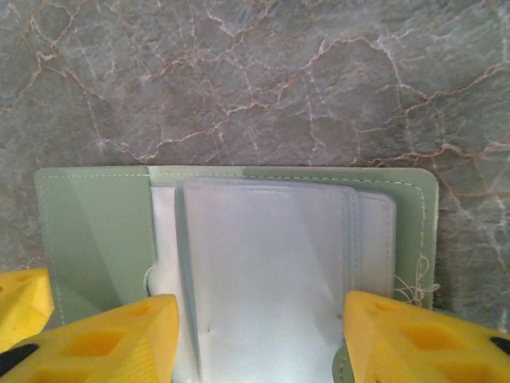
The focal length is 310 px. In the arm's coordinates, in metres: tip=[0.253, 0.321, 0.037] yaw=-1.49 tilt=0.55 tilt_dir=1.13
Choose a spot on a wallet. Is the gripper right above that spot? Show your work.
Wallet: pixel (133, 231)
Where the gripper would land: (275, 289)
Offset right in the image ≈ -0.065 m
Offset up in the image ≈ 0.010 m
Image right, in the arm's axes = (cos(yaw), sin(yaw)) = (cos(-1.49), sin(-1.49)) = (0.081, -0.997)
Image up, in the arm's axes = (-sin(yaw), cos(yaw)) = (0.997, 0.081)
Move = offset right * image right + offset up * image up = -0.065 * (0.081, -0.997) + 0.010 * (0.997, 0.081) = (0.005, 0.066) m
Goal = tip + move = (0.253, 0.321) + (0.005, 0.066) = (0.258, 0.387) m
Distance to move = sqrt(0.005^2 + 0.066^2) = 0.066 m
Lined up (within 0.02 m)? 0.066 >= 0.02, so no
